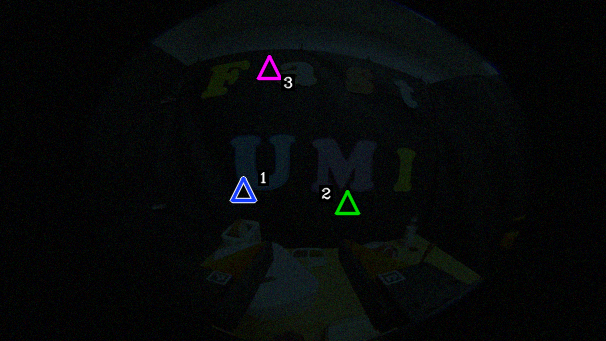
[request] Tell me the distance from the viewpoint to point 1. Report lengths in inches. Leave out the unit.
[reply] 27.5
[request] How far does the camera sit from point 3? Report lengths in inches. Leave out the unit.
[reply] 26.4
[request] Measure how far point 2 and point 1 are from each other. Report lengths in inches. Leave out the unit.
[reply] 20.6
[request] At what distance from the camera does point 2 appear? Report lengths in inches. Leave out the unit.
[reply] 28.9
